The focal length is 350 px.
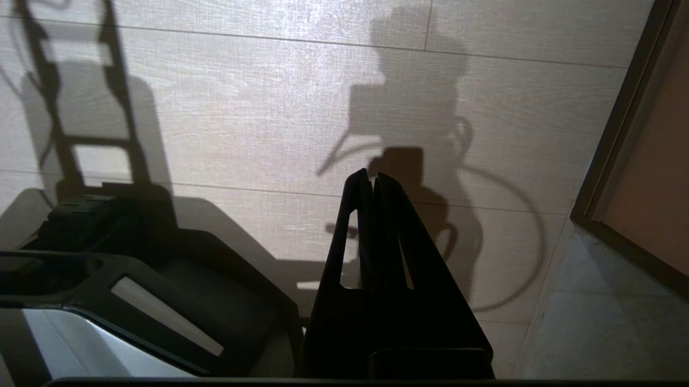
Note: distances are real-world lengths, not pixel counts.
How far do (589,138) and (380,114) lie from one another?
0.275 m

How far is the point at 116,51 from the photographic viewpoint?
42.3 centimetres

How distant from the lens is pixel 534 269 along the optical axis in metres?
0.528

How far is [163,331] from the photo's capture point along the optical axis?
0.302 m

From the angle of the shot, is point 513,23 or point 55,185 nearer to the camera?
point 513,23

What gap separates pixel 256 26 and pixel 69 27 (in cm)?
22.4

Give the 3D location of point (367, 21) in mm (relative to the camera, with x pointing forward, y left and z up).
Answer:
(406, -25, 204)

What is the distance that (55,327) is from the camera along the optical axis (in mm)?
269

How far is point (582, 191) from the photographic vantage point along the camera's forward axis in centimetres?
47.5

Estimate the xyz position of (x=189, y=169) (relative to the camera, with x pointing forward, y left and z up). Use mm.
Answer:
(479, 216, 37)

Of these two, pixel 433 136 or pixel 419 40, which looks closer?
pixel 419 40

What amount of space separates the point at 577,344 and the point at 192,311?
2.002ft

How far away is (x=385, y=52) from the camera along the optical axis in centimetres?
41.8

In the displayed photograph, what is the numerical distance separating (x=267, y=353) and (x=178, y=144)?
0.961 feet

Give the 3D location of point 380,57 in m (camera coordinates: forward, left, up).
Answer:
(0.421, -0.040, 0.168)

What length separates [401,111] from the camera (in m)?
0.444

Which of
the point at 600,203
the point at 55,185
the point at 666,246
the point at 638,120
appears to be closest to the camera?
the point at 666,246

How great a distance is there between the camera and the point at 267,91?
1.438 feet

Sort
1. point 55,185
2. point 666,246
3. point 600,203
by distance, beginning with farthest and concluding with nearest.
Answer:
1. point 55,185
2. point 600,203
3. point 666,246

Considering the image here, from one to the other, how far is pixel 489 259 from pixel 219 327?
38.3cm

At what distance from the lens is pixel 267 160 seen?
47.3 centimetres

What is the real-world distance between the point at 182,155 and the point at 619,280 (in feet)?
2.236

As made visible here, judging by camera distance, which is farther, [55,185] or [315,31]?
[55,185]
